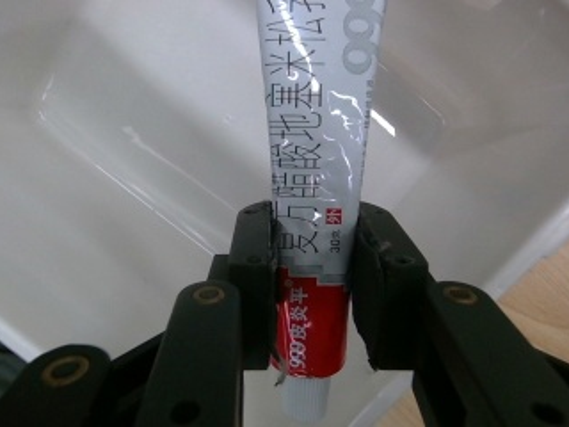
Tell me how far into the scene the spot at pixel (166, 269) sits, measured from the camera. [centimetres]
Answer:
23.0
Tell me how far into the scene the spot at pixel (365, 45) sits, measured from the camera. [centimetres]
Answer:
7.7
How far is the spot at pixel (127, 22) from where the picture was taken, in centimetres?
Answer:
22.7
From where this photo was taken, how far away is the spot at pixel (447, 128), in centimetres?
Answer:
21.3
Is the spot at pixel (317, 182) in front of the spot at pixel (31, 137), as seen from the camera? Reply YES or NO.
Answer:
YES
What depth does the camera see the spot at pixel (448, 153) at, in centimetres?
Answer:
20.5
